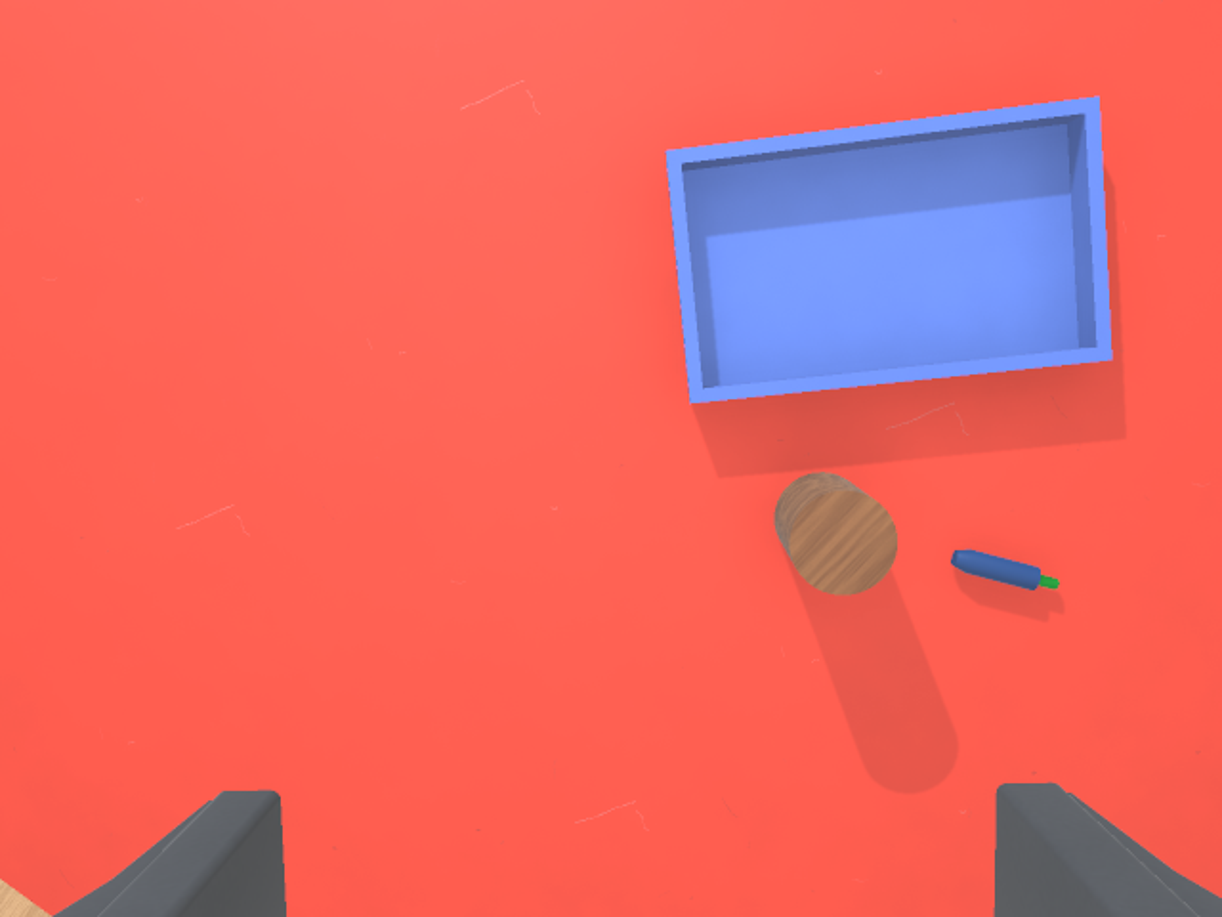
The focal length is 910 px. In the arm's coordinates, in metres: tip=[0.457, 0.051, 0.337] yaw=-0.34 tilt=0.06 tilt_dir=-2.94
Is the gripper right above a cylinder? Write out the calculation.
Cylinder: pixel (835, 533)
Spot straight below the gripper: (664, 485)
Gap right in the image ≈ 0.073 m
Gap up in the image ≈ -0.012 m
Image right, in the arm's axes = (cos(yaw), sin(yaw)) = (cos(-0.34), sin(-0.34)) = (0.943, -0.333)
Image up, in the arm's axes = (-sin(yaw), cos(yaw)) = (0.333, 0.943)
Move = gap right · image right + gap up · image up = 0.073 · (0.943, -0.333) + (-0.012) · (0.333, 0.943) = (0.065, -0.036) m
Target = tip + move = (0.457, 0.051) + (0.065, -0.036) = (0.522, 0.015) m
Distance to move = √(0.065² + (-0.036)²) = 0.074 m
Lined up (within 0.02 m)? 0.074 ≥ 0.02, so no
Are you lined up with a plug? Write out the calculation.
Plug: pixel (1001, 570)
Spot straight below the gripper: (664, 485)
Gap right in the image ≈ 0.160 m
Gap up in the image ≈ -0.041 m
Image right, in the arm's axes = (cos(yaw), sin(yaw)) = (cos(-0.34), sin(-0.34)) = (0.943, -0.333)
Image up, in the arm's axes = (-sin(yaw), cos(yaw)) = (0.333, 0.943)
Move = gap right · image right + gap up · image up = 0.160 · (0.943, -0.333) + (-0.041) · (0.333, 0.943) = (0.137, -0.092) m
Target = tip + move = (0.457, 0.051) + (0.137, -0.092) = (0.594, -0.041) m
Distance to move = √(0.137² + (-0.092)²) = 0.165 m
Lined up (within 0.02 m)? 0.165 ≥ 0.02, so no
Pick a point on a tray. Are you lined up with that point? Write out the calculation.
Tray: pixel (892, 251)
Spot straight below the gripper: (664, 485)
Gap right in the image ≈ 0.109 m
Gap up in the image ≈ 0.111 m
Image right, in the arm's axes = (cos(yaw), sin(yaw)) = (cos(-0.34), sin(-0.34)) = (0.943, -0.333)
Image up, in the arm's axes = (-sin(yaw), cos(yaw)) = (0.333, 0.943)
Move = gap right · image right + gap up · image up = 0.109 · (0.943, -0.333) + 0.111 · (0.333, 0.943) = (0.140, 0.068) m
Target = tip + move = (0.457, 0.051) + (0.140, 0.068) = (0.597, 0.119) m
Distance to move = √(0.140² + 0.068²) = 0.156 m
Lined up (within 0.02 m)? 0.156 ≥ 0.02, so no
